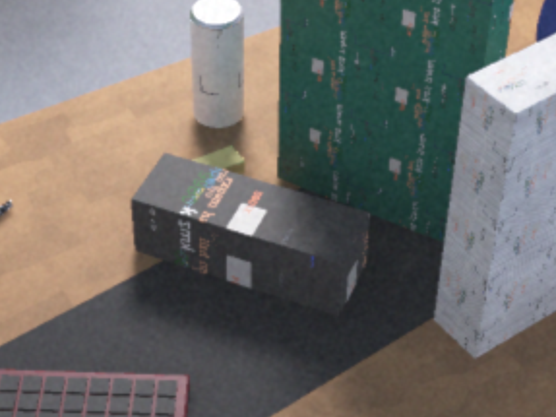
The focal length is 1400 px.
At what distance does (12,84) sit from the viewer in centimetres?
281.4

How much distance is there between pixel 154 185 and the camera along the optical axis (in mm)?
1277

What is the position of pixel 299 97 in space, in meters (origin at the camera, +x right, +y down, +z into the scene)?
(0.020, -0.102, 1.299)

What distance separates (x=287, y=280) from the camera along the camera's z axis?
1.250 meters

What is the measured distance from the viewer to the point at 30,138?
1.423 meters

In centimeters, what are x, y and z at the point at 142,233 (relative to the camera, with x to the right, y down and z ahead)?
(-12.5, 2.3, 128.8)

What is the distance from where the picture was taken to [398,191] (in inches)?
51.60

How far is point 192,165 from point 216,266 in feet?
0.318

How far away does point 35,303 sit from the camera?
4.139 ft

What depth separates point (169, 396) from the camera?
1169 mm

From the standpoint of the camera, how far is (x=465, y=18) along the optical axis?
1.146 meters

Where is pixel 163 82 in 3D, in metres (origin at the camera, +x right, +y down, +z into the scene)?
(-0.122, -0.134, 1.491)

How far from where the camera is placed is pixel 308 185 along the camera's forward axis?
1.367m
